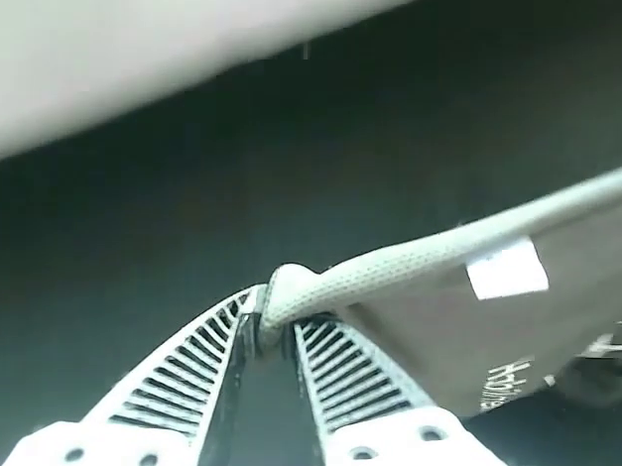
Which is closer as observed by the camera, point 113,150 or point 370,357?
point 370,357

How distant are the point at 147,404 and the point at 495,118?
1.507 feet

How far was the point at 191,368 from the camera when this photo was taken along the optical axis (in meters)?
0.096

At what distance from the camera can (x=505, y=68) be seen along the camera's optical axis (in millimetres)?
485

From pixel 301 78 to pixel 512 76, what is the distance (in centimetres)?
25.6

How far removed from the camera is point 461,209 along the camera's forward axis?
0.420m

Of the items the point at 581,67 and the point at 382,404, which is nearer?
the point at 382,404

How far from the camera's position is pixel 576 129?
419 mm

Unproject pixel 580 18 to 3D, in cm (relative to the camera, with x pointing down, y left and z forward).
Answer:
(-23.0, -28.9, 47.8)

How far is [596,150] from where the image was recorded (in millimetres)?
400

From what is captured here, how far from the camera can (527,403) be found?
32.5 cm

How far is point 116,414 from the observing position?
0.083 metres

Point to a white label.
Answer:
(504, 270)

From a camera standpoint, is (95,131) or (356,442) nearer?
(356,442)

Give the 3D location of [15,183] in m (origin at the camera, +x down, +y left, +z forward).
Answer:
(-0.061, 0.366, 0.556)

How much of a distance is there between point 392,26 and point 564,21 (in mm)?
197

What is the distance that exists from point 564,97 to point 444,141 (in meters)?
0.120

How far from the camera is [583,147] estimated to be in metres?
0.406
